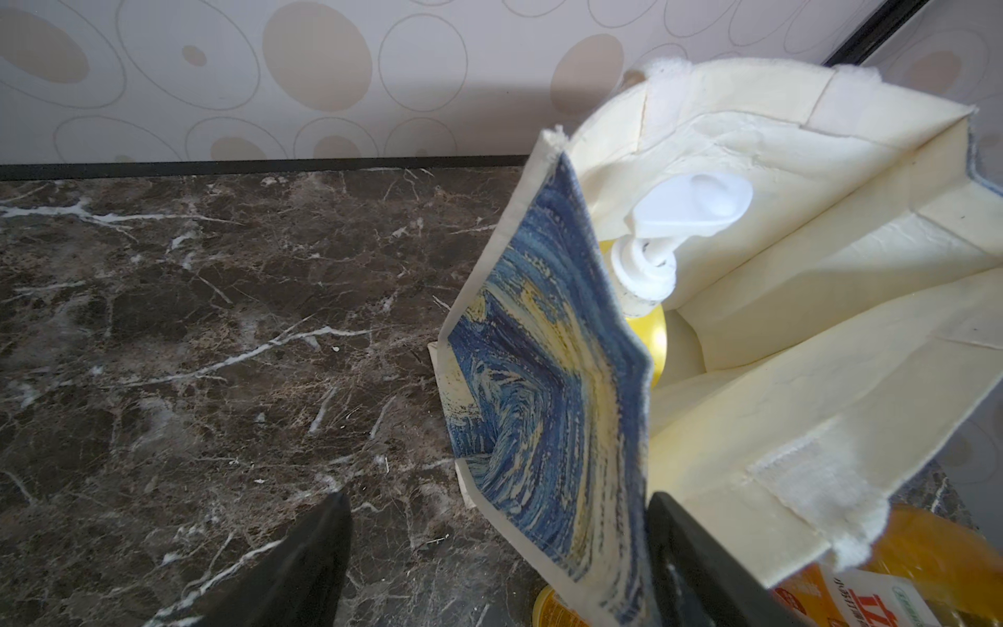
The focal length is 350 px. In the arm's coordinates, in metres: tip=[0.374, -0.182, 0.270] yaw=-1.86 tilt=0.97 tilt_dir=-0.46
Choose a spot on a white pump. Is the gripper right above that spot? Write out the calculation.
White pump: pixel (698, 203)
Where the gripper would land: (431, 509)
Gap right in the image ≈ 0.065 m
Gap up in the image ≈ 0.089 m
Image right, in the arm's axes = (cos(yaw), sin(yaw)) = (cos(-1.86), sin(-1.86)) = (-0.285, -0.958)
Image up, in the arm's axes = (-sin(yaw), cos(yaw)) = (0.958, -0.285)
Move = gap right · image right + gap up · image up = 0.065 · (-0.285, -0.958) + 0.089 · (0.958, -0.285) = (0.067, -0.088) m
Target = tip + move = (0.374, -0.182) + (0.067, -0.088) = (0.441, -0.270) m
Length of the move = √(0.067² + (-0.088)²) = 0.111 m
Lined up (within 0.02 m)? 0.111 ≥ 0.02, so no
